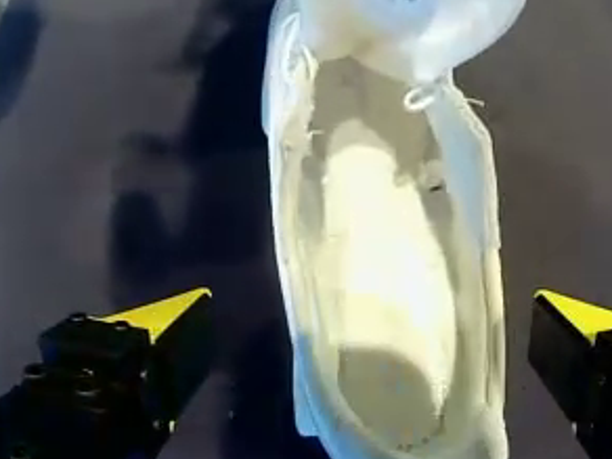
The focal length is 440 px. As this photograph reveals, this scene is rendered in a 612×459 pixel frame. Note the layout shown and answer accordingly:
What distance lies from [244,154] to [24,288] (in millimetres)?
177

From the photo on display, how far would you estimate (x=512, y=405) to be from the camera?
0.205 m

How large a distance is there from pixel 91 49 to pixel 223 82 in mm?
126

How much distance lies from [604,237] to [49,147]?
0.370 m

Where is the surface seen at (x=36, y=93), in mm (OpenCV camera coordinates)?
(-218, -93, 291)

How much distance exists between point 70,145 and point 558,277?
1.053ft

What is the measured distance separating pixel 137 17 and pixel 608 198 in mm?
363

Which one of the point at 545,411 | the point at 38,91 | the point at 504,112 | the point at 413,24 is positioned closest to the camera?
the point at 413,24

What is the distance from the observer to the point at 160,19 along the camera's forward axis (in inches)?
11.71

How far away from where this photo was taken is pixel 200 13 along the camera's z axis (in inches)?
11.61

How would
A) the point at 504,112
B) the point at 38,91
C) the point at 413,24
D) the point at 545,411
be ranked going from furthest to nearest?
the point at 38,91 → the point at 504,112 → the point at 545,411 → the point at 413,24

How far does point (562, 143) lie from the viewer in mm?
238

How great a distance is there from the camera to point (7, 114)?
29.0 cm

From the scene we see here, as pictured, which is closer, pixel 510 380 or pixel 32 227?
pixel 510 380

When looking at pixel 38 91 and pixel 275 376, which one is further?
pixel 38 91

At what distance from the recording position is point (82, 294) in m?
0.245

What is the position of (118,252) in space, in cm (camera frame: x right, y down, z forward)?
(-11.3, 1.8, 25.0)

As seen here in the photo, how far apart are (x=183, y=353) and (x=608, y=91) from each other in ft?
0.991

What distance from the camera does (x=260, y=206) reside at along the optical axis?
24.9cm

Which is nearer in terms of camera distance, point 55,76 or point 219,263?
point 219,263

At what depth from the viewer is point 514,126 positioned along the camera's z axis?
245mm

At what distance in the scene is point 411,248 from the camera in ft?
0.712

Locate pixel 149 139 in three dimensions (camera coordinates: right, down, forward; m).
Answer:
(-0.102, -0.054, 0.268)
